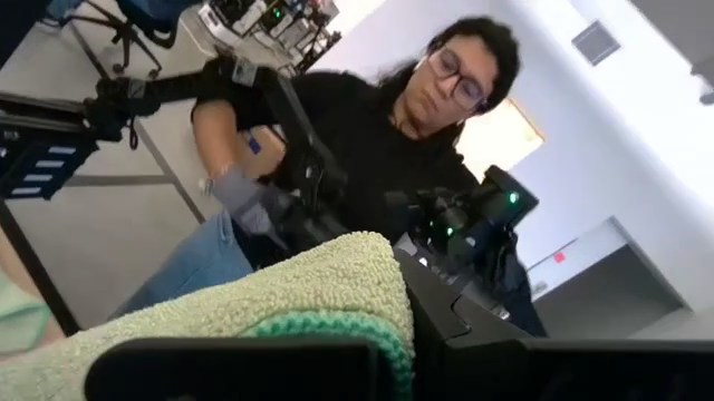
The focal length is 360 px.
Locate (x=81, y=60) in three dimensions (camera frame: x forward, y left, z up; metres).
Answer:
(2.232, 1.734, 0.894)

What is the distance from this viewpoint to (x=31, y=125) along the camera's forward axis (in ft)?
2.01

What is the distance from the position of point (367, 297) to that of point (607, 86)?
3.12 meters

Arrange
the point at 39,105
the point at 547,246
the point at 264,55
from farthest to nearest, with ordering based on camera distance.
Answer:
the point at 264,55
the point at 547,246
the point at 39,105

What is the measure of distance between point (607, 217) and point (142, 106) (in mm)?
2962

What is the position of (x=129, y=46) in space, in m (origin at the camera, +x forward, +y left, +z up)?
(2.686, 1.725, 1.184)

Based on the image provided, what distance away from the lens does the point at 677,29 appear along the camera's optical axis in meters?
2.34

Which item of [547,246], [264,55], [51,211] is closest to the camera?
[51,211]

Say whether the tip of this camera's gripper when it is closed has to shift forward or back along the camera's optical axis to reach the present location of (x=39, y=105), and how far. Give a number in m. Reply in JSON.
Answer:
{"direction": "forward", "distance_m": 0.537}

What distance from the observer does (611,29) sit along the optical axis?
8.117 feet

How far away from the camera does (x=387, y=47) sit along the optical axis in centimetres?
299.7

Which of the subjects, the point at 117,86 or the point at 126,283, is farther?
the point at 126,283

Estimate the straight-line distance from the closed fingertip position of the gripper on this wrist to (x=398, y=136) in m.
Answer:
0.59

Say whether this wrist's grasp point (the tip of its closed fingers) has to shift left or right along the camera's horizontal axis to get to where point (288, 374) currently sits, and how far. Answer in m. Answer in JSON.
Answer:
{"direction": "left", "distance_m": 0.017}

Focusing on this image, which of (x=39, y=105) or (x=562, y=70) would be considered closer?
(x=39, y=105)

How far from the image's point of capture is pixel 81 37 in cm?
237.0

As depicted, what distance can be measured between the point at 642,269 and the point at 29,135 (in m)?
3.41

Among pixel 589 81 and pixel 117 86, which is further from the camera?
pixel 589 81

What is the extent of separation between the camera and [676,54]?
239.4 centimetres

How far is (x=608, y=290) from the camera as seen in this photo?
2732 mm

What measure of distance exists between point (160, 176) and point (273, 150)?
3.133ft

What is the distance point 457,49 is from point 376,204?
28.7 centimetres

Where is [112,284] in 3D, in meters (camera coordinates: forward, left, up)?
(1.489, 1.030, -0.338)

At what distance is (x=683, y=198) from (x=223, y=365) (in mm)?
3334

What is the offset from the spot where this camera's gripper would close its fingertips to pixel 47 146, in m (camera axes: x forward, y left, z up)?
(0.544, 0.581, 0.124)

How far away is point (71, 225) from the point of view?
150.7cm

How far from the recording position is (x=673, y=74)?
2407mm
